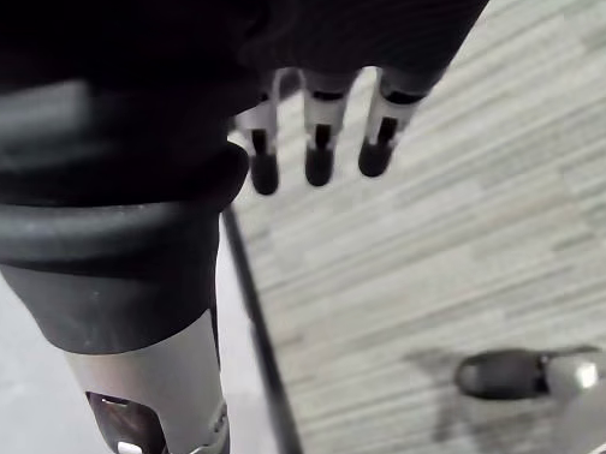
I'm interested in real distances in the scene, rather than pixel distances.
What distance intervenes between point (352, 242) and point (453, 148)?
217 mm

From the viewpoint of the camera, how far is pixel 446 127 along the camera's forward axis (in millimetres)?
580

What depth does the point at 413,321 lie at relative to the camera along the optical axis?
52.6cm

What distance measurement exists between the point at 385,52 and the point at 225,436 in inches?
3.95

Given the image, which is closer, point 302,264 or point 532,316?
point 532,316

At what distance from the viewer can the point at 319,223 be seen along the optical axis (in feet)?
2.078

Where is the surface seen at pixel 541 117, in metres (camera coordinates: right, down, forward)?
(0.351, -0.162, 0.522)

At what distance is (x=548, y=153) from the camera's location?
1.655 ft

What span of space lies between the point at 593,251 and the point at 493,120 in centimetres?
23.6

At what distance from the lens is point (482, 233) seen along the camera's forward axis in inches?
20.21

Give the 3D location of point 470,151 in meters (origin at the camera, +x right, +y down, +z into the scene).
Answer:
(0.260, -0.116, 0.553)

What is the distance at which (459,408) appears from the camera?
1.550 feet

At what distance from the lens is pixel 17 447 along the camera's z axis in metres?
0.299

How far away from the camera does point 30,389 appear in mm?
326

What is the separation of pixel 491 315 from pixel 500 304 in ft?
0.065

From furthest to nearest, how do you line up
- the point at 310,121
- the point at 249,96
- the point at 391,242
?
the point at 391,242, the point at 310,121, the point at 249,96

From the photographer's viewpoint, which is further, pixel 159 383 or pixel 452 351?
pixel 452 351

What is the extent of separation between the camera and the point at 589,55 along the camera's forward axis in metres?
0.518

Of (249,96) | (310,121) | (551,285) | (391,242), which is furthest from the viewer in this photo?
(391,242)

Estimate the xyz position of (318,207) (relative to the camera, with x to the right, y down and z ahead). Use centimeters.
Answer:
(2.8, -3.5, 64.3)

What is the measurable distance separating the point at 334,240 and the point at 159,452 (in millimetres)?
546

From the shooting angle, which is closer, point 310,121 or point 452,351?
point 310,121

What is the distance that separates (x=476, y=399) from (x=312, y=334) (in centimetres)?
25.8
